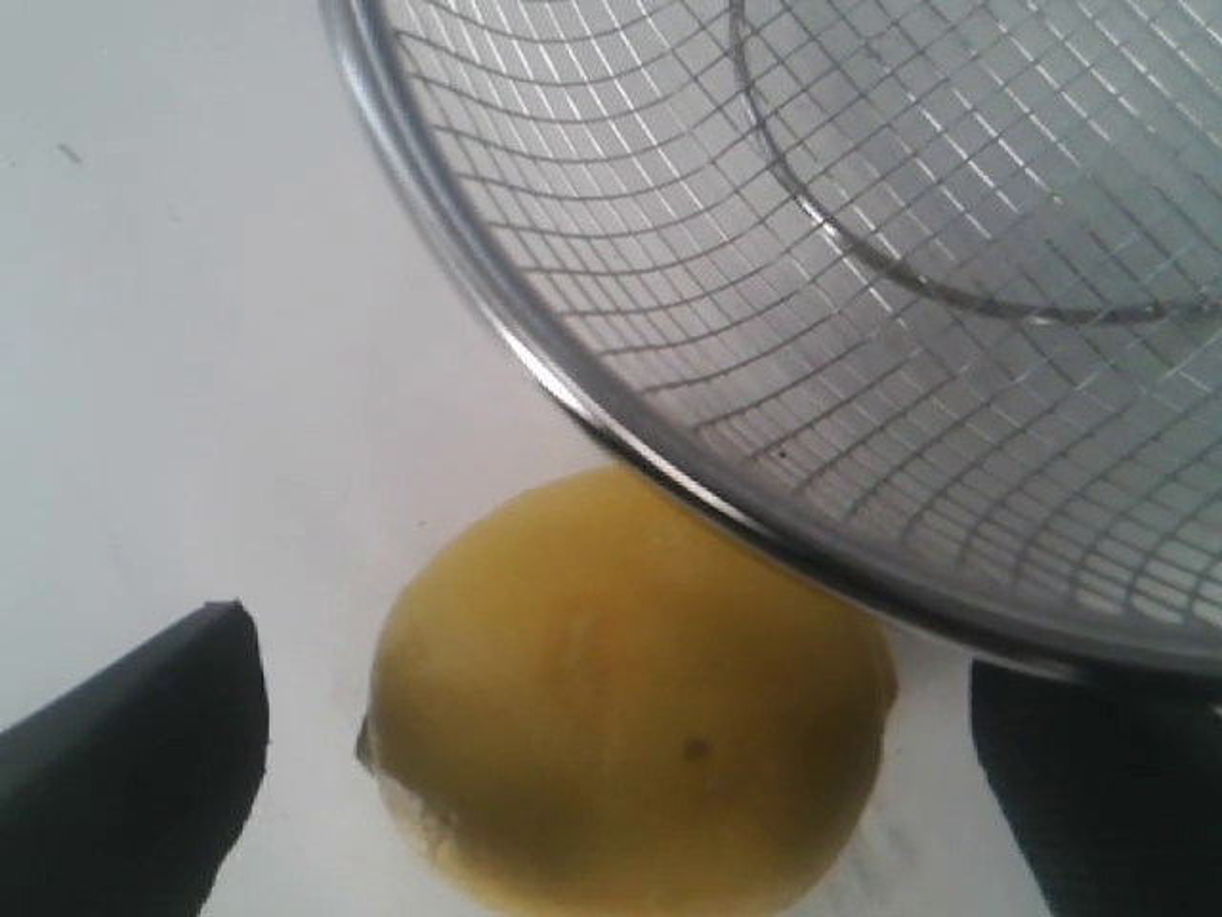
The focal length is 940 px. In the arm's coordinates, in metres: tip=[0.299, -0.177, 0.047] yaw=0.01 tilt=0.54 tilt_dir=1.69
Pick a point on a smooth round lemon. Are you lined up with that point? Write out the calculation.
Smooth round lemon: pixel (625, 721)
Spot straight below the gripper: (621, 666)
Offset right in the image ≈ 0.002 m
Offset up in the image ≈ -0.004 m
Image right, in the arm's axes = (cos(yaw), sin(yaw)) = (cos(0.01), sin(0.01)) = (1.000, 0.010)
Image up, in the arm's axes = (-sin(yaw), cos(yaw)) = (-0.010, 1.000)
Move = offset right · image right + offset up · image up = 0.002 · (1.000, 0.010) + (-0.004) · (-0.010, 1.000) = (0.002, -0.004) m
Goal = tip + move = (0.299, -0.177) + (0.002, -0.004) = (0.301, -0.181) m
Distance to move = √(0.002² + (-0.004)²) = 0.004 m
Lined up (within 0.02 m)? 0.004 < 0.02, so yes
